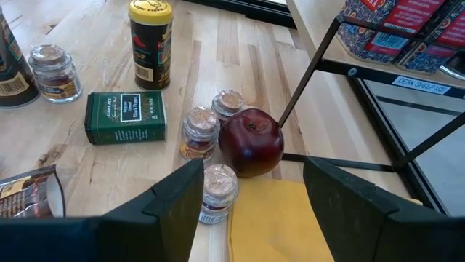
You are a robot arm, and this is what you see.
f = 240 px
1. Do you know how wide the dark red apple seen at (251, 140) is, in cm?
6.4
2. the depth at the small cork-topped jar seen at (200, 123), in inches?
9.4
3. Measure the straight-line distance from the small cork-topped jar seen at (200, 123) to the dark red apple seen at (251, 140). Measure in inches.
2.1
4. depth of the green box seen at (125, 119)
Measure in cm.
25.1
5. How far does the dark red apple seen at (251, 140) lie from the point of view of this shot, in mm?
226
